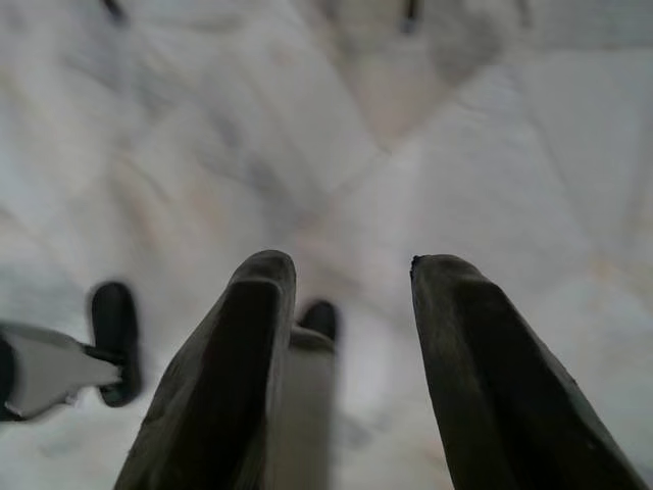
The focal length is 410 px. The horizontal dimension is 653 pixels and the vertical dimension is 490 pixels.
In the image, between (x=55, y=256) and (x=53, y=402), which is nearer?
(x=53, y=402)

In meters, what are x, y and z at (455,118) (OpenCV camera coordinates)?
(0.206, -0.197, 0.653)

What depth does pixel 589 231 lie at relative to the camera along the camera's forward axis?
65.6 centimetres

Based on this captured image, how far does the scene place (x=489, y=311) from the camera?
0.221 ft

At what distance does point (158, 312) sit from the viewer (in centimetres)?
67.6

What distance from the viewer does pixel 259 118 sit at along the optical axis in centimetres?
66.1

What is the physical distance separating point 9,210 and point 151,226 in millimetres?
240

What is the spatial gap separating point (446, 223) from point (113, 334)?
1.813 ft

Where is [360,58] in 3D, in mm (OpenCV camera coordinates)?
(55, -293, 655)

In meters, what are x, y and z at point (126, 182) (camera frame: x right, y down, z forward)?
(-0.327, -0.098, 0.669)

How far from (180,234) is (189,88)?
0.24 metres

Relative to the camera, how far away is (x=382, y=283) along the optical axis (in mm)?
666

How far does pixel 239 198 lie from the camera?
665 millimetres

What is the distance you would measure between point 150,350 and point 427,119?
0.59m

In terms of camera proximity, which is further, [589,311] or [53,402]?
[589,311]

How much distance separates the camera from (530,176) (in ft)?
2.15

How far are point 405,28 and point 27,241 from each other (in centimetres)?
70.9

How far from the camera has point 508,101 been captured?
25.68 inches

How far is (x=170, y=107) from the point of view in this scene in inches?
26.08

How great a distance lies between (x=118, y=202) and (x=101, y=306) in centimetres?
16.9

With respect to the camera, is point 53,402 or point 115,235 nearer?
point 53,402
